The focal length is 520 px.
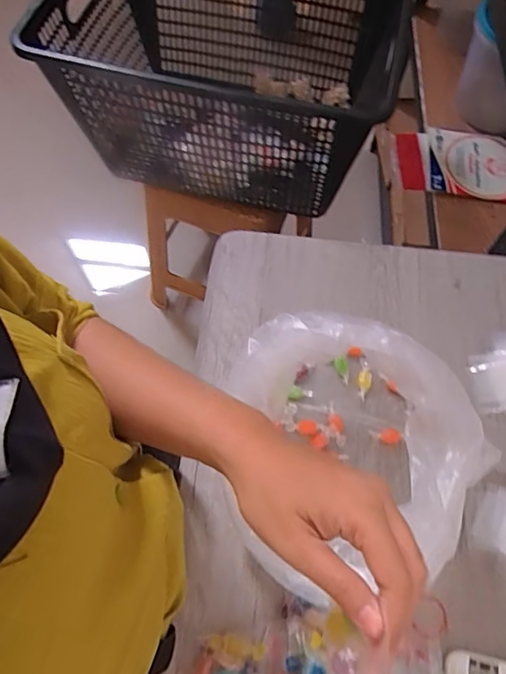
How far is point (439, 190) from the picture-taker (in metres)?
1.029

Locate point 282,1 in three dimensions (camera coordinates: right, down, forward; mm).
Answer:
(60, -680, 1004)

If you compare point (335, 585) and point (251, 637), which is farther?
point (251, 637)

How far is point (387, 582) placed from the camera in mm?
241

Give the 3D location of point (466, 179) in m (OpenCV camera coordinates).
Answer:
(0.444, -0.327, 1.044)

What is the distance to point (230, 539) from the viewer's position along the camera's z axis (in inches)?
20.01

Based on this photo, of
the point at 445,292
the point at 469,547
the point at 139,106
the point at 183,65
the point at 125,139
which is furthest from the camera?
the point at 183,65

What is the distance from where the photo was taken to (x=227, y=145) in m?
0.820

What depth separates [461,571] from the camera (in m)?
0.490

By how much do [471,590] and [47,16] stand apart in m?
0.930

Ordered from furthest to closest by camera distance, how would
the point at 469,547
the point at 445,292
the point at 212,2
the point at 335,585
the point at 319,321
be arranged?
the point at 212,2, the point at 445,292, the point at 469,547, the point at 319,321, the point at 335,585

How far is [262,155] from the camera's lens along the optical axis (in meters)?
0.827

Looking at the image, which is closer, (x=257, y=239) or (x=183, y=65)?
(x=257, y=239)

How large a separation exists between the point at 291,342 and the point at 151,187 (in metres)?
0.697

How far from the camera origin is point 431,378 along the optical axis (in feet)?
1.368

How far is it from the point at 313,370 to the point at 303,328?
0.438ft

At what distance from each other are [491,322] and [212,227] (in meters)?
0.638

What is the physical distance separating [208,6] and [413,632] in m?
1.127

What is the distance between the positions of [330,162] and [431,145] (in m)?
0.390

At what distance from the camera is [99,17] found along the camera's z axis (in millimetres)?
973

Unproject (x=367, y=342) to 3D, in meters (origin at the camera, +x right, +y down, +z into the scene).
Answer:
(0.094, 0.004, 0.425)

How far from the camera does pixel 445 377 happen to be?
40.8 centimetres

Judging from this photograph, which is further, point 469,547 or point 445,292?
point 445,292
